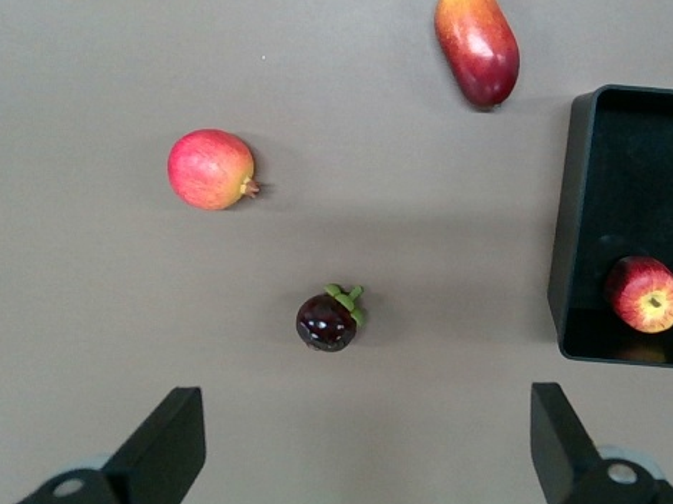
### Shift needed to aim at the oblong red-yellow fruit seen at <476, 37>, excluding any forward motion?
Right 7.1 cm, then up 16.5 cm.

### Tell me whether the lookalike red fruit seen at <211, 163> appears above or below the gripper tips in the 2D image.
Above.

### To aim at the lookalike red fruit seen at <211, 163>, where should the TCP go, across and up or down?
Left 16.7 cm, then up 5.4 cm.

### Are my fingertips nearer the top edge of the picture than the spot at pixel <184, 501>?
Yes.

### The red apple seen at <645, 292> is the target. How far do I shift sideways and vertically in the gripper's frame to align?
Right 23.4 cm, then down 6.7 cm.

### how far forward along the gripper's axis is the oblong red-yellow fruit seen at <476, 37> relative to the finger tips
33.6 cm.

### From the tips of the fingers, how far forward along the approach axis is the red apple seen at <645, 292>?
34.9 cm.

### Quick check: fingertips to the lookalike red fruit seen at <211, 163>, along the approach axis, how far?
34.5 cm.

